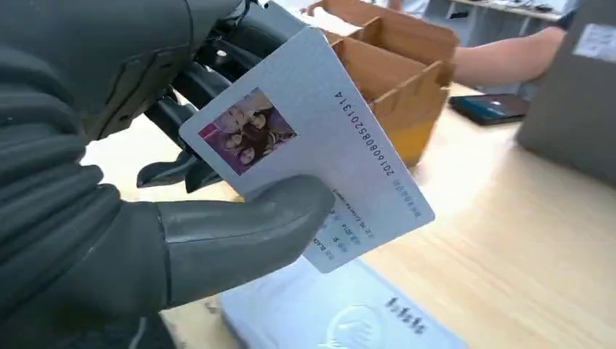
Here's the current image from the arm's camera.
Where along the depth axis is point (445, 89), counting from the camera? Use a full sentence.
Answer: Measured from the camera, point (445, 89) is 0.283 m away.
